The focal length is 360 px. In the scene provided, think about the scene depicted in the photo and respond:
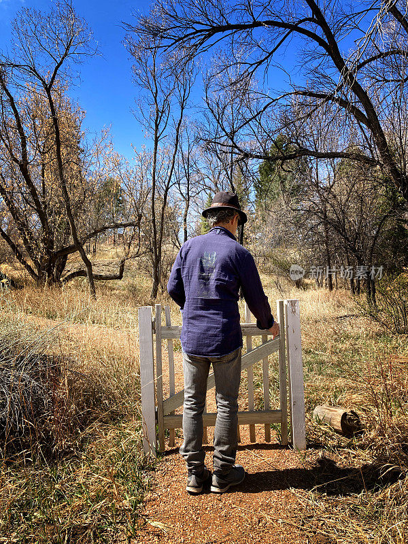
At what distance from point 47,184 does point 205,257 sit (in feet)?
40.8

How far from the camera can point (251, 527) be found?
93.5 inches

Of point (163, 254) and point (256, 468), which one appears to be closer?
point (256, 468)

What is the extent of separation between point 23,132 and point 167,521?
11.8 metres

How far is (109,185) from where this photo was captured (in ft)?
53.4

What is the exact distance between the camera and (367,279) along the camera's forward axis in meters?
9.45

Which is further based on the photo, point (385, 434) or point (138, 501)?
point (385, 434)

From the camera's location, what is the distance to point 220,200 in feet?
8.93

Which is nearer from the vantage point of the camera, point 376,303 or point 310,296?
point 376,303

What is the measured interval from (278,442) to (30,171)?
12.8 meters

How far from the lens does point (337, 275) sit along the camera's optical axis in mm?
13688

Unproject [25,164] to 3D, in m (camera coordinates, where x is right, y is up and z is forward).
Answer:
(-5.45, 3.29, 11.01)

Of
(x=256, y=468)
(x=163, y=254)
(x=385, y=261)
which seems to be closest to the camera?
(x=256, y=468)

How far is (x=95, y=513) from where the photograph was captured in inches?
100

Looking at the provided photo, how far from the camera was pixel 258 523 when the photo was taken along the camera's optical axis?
7.91 ft

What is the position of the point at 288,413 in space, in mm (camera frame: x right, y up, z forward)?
(842, -1403, 3588)

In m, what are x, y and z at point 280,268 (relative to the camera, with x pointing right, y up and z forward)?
(3.51, 0.14, 16.55)

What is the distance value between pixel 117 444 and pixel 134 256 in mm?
11809

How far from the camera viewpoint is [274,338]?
3.33 m

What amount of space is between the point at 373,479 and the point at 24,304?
7556 millimetres

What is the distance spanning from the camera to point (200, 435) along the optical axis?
266 centimetres

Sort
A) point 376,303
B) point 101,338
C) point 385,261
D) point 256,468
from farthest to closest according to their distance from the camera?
1. point 385,261
2. point 376,303
3. point 101,338
4. point 256,468

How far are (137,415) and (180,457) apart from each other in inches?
34.7
